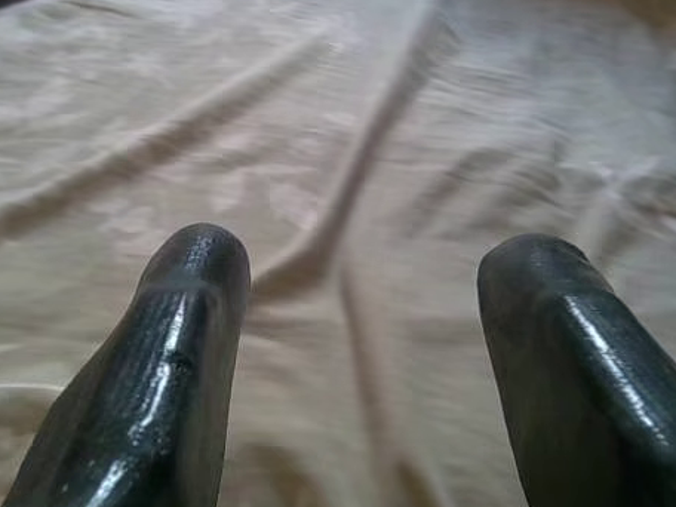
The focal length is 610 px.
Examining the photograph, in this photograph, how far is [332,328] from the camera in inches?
12.51

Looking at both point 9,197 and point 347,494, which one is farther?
point 9,197

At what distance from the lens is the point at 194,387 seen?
0.064m

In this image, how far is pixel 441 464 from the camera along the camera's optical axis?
0.914ft

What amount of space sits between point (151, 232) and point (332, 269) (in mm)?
106

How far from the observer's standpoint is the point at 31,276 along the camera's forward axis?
12.28 inches

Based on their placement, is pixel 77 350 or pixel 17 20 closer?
pixel 77 350

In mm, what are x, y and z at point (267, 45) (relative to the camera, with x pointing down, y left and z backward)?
(-167, 57, -474)

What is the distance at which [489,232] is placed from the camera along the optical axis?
0.377 metres

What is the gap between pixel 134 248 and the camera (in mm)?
333

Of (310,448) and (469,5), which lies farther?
(469,5)

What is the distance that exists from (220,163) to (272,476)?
19.9cm

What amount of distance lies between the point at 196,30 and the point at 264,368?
30.9cm

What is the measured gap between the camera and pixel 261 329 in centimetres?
31.0

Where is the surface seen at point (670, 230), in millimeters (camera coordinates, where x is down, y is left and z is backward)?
(-15, -221, -401)

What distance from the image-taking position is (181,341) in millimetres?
67

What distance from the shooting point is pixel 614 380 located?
2.54 inches

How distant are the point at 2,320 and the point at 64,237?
5.8 cm

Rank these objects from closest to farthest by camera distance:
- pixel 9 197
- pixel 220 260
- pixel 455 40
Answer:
pixel 220 260 → pixel 9 197 → pixel 455 40

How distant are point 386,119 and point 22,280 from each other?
0.259 meters

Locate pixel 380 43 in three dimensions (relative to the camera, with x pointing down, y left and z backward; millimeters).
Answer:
(-175, -35, -494)

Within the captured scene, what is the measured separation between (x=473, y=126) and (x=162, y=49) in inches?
9.65

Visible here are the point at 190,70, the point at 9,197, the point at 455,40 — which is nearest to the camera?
the point at 9,197
